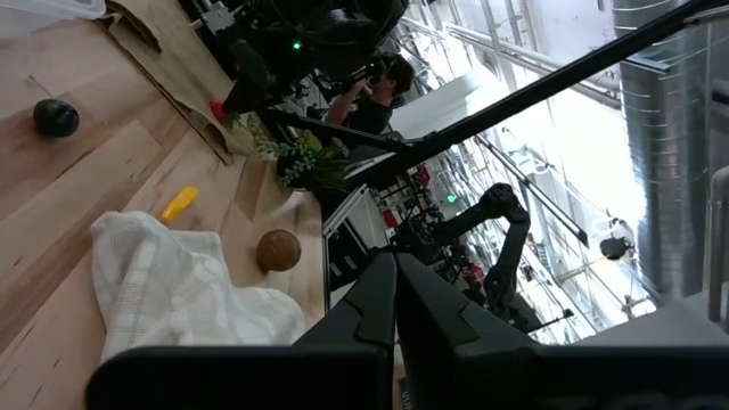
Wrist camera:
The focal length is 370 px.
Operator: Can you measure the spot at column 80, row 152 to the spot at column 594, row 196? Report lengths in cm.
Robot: I'd say 408.4 cm.
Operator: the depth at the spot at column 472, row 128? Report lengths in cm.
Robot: Looks like 75.8 cm.
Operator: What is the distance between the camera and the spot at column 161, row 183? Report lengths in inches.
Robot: I'd say 13.6 in.
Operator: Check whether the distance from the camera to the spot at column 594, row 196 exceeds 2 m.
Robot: yes
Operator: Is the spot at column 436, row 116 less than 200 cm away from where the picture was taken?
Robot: no
